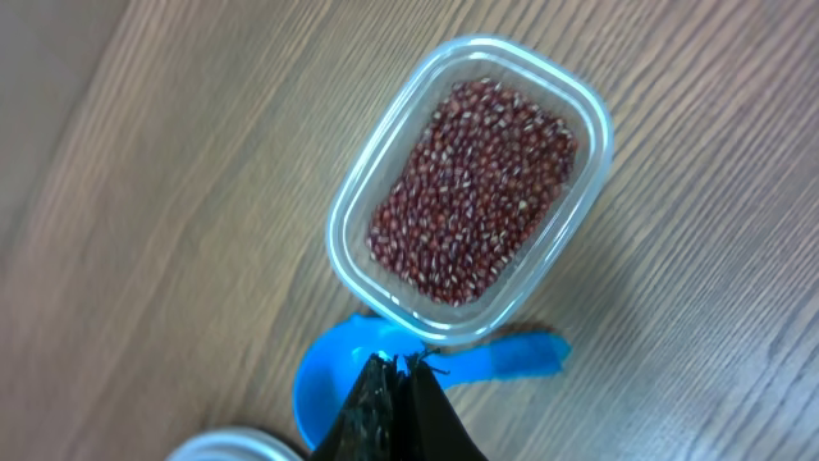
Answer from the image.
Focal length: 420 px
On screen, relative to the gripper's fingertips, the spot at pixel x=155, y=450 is lower.
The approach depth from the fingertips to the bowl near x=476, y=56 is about 17 cm.
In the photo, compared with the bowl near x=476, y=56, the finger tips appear lower.
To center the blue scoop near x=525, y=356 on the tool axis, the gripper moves 8 cm right and 12 cm down.
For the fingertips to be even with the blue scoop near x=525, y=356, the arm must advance 15 cm.
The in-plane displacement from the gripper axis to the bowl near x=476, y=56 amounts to 4 cm right and 6 cm up.
